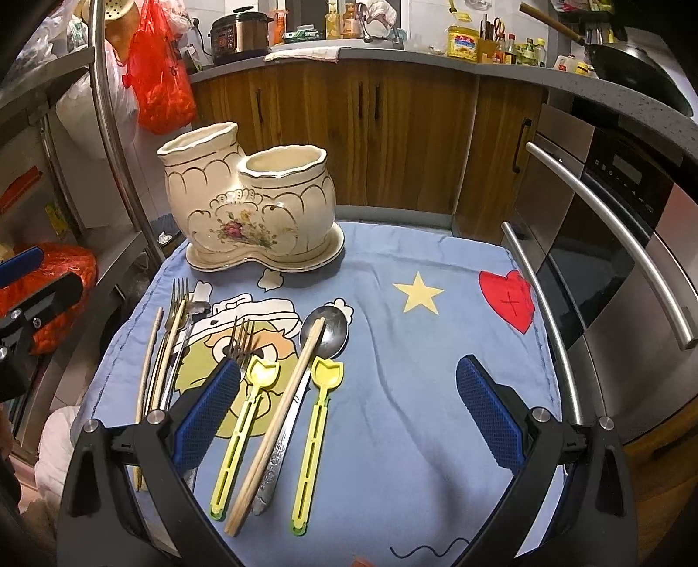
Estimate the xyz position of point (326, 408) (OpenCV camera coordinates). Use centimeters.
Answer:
(-1.4, 9.0, 18.3)

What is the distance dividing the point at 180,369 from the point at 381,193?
1085 millimetres

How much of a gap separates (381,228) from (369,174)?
0.834 meters

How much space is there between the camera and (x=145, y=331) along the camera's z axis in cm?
22.4

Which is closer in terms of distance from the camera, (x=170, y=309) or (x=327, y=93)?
(x=170, y=309)

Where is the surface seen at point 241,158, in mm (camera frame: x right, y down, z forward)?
(-98, -122, 220)

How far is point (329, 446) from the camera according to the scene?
164mm

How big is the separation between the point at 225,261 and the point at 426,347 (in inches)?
8.66

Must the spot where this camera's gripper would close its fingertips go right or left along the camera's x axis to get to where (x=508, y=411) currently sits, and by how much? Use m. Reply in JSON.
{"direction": "right", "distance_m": 0.051}

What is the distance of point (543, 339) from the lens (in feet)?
0.703

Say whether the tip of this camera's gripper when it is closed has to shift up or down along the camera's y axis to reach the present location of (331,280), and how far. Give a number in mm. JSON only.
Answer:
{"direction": "up", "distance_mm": 43}

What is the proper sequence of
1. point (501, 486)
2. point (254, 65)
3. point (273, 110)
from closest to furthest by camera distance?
point (501, 486)
point (254, 65)
point (273, 110)

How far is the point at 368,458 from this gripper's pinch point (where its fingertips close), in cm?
8.8

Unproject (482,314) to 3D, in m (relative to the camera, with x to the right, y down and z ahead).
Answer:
(0.136, 0.028, 0.241)

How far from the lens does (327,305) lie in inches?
10.07

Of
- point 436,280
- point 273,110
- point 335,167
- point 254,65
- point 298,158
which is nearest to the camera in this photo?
point 298,158

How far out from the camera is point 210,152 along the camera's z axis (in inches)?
7.44

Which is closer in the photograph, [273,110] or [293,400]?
[293,400]

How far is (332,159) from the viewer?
3.379ft

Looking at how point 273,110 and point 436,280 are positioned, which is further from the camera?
point 273,110

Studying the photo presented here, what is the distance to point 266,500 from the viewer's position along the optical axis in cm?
13.2

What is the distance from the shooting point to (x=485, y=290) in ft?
0.863

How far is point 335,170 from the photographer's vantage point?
106.7 centimetres

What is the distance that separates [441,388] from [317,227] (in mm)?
175

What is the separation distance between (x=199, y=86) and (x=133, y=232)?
822 mm

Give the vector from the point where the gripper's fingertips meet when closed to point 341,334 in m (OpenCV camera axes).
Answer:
(-0.005, 0.004, 0.095)

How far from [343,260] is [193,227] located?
0.161 meters
